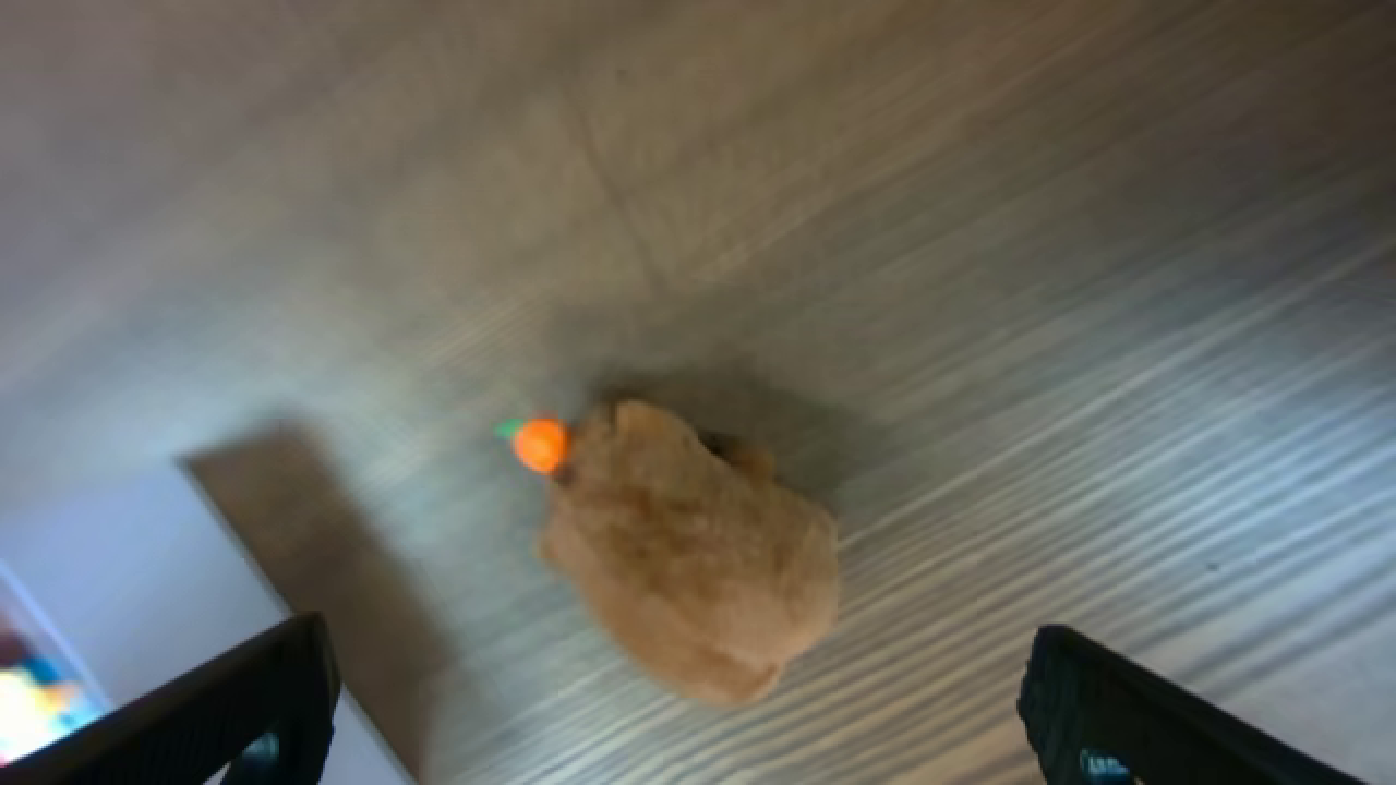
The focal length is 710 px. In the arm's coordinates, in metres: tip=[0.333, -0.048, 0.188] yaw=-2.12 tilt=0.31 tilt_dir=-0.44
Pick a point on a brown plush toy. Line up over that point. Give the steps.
Brown plush toy: pixel (690, 546)
Where the gripper would land: (712, 416)
Gap right in the image ≈ -0.005 m
Gap up in the image ≈ -0.028 m
Image right, in the arm's axes = (cos(yaw), sin(yaw)) = (cos(-2.12), sin(-2.12)) = (-0.522, -0.853)
Image up, in the arm's axes = (-sin(yaw), cos(yaw)) = (0.853, -0.522)
Move = gap right × image right + gap up × image up = -0.005 × (-0.522, -0.853) + (-0.028) × (0.853, -0.522) = (-0.021, 0.019) m
Target = tip + move = (0.333, -0.048) + (-0.021, 0.019) = (0.312, -0.029) m
Distance to move = √((-0.021)² + 0.019²) = 0.028 m
Lined up already (within 0.02 m)? 0.028 ≥ 0.02, so no
